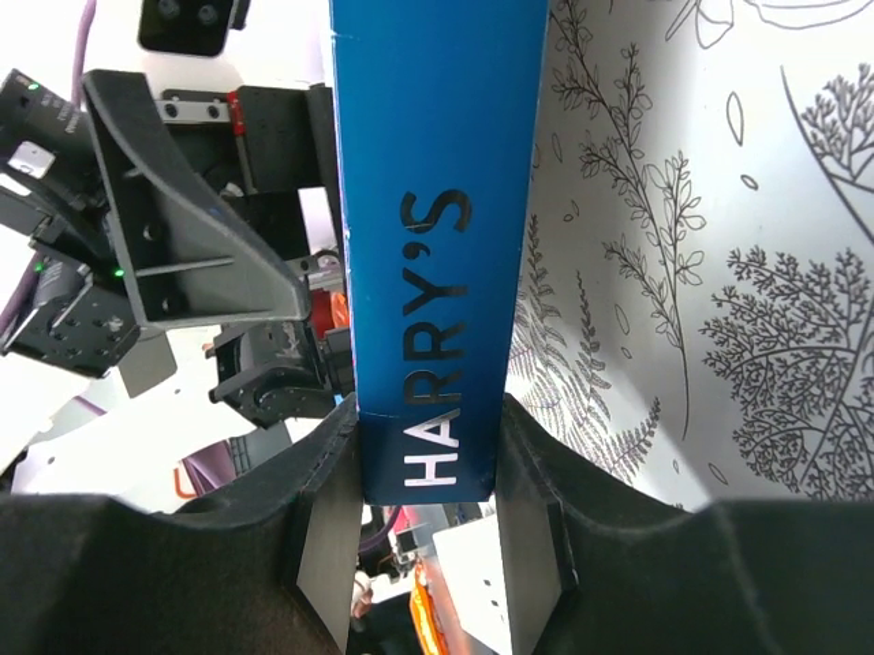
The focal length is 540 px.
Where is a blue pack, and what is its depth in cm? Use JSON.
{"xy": [434, 78], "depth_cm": 8.5}
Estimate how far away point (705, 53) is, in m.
0.095
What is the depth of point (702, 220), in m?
0.106
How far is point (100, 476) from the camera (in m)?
0.422
